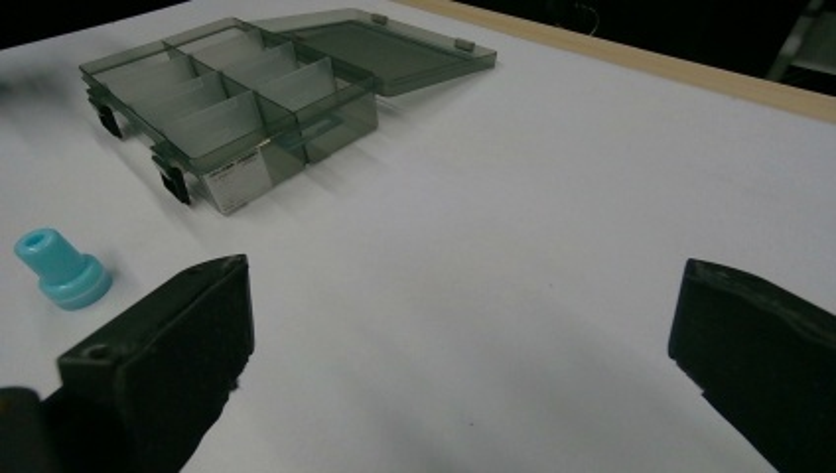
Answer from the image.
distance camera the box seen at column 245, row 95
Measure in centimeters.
The camera is 27.4 cm from the box seen at column 245, row 95.
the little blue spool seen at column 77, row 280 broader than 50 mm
no
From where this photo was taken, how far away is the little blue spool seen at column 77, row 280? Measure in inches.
The camera is 8.1 in from the little blue spool seen at column 77, row 280.
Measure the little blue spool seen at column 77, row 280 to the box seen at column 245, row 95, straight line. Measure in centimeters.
Around 14.2 cm, point to point.
